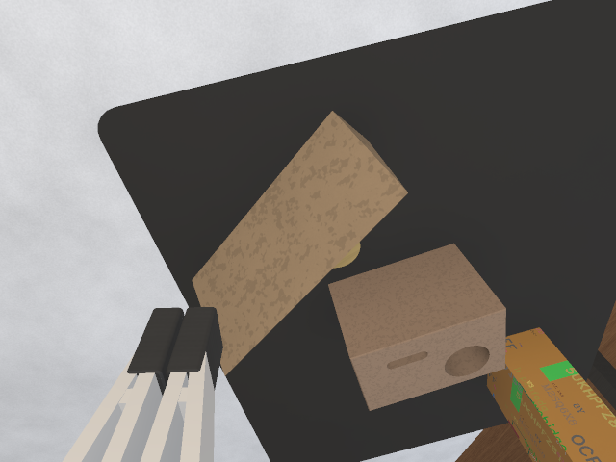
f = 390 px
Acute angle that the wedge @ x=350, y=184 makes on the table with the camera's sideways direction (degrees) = 50
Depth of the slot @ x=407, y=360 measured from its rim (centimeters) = 0.4
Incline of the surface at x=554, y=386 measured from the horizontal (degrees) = 90
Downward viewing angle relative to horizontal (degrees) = 55
